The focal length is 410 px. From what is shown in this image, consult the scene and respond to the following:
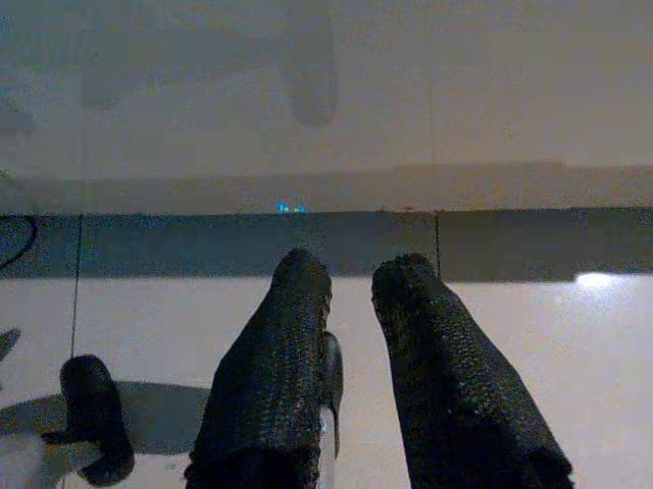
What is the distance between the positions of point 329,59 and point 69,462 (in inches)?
22.26

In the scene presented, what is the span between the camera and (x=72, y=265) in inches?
24.68

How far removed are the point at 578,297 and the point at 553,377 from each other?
0.119 metres

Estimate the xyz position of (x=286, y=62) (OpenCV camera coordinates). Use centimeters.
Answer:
(-2.1, -8.9, 20.6)

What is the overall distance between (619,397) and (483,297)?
9.00 inches

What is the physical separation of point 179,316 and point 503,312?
0.478m

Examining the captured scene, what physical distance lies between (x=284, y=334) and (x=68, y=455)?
1.930ft

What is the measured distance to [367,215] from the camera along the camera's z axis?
0.613 meters

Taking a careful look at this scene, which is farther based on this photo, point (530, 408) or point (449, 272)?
point (449, 272)

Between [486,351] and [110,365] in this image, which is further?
[110,365]

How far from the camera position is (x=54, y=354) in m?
0.609

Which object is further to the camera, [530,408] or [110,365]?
[110,365]

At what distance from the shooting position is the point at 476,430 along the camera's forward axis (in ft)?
0.190

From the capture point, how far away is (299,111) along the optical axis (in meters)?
0.255

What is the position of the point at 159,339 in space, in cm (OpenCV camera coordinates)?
(-25.0, 15.1, 60.5)

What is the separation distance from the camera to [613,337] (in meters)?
0.574

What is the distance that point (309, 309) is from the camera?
0.243 ft

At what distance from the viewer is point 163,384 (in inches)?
23.46

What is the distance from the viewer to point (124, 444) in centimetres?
58.2

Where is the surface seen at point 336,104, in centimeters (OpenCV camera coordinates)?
(0.6, -8.2, 24.7)

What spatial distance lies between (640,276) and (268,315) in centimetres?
69.1
